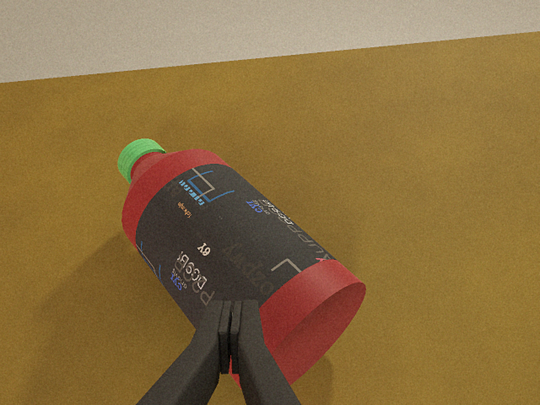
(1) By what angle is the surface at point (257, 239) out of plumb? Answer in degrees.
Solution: 81
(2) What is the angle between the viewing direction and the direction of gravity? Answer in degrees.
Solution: 39
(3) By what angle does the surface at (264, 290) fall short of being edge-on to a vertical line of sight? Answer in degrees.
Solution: 76
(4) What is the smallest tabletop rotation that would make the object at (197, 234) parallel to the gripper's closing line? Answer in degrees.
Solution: 51
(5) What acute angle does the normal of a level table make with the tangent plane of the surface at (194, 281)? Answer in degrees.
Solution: 45
